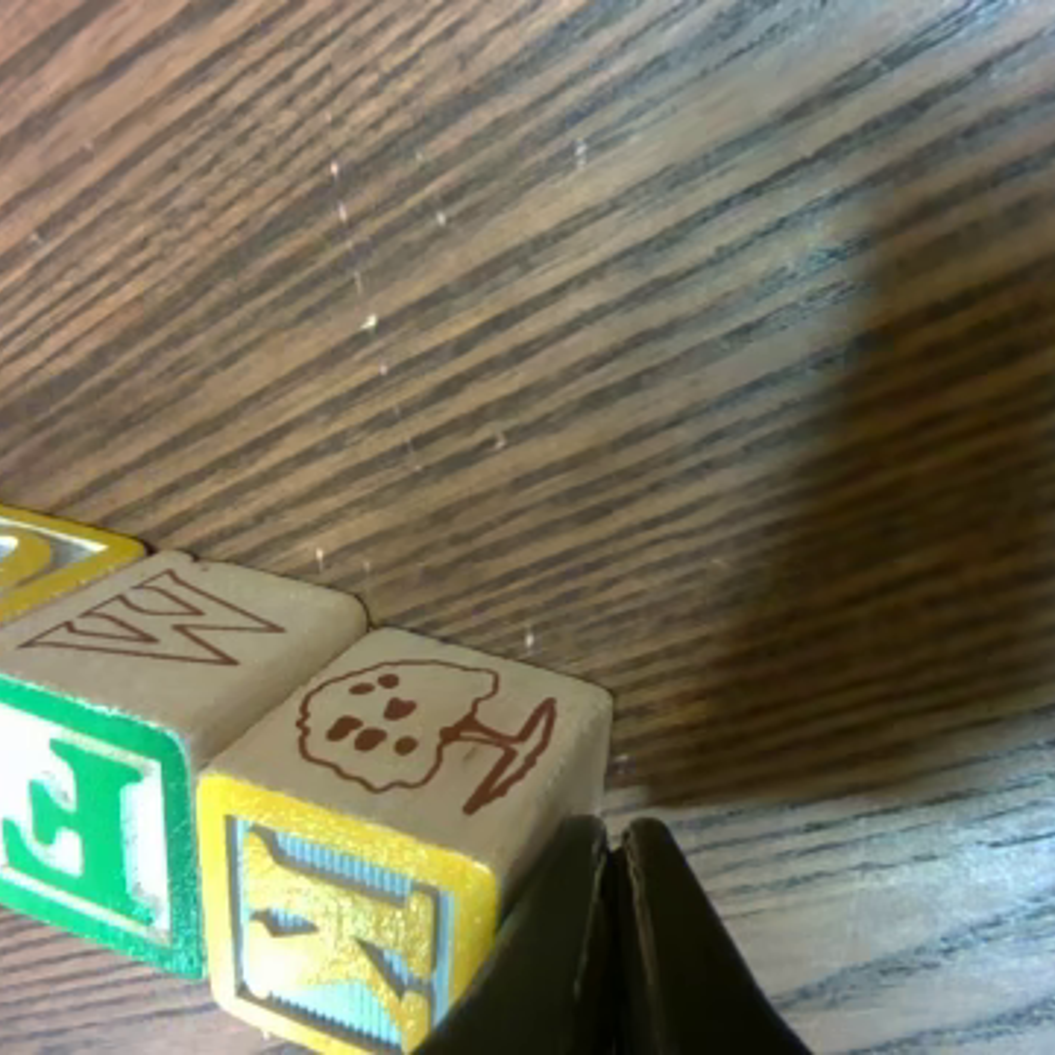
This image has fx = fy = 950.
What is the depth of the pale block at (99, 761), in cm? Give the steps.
Actual span ≈ 4.0 cm
Endpoints: (28, 912), (196, 561)
Span in pixels = √((196 − 28)² + (912 − 561)²) = 389 px
Depth = focal length × actual span / span in pixels = 950 × 4.0 / 389 = 9.8 cm
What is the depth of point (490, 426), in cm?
9.7
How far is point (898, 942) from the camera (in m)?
0.101
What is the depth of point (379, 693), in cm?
9.7
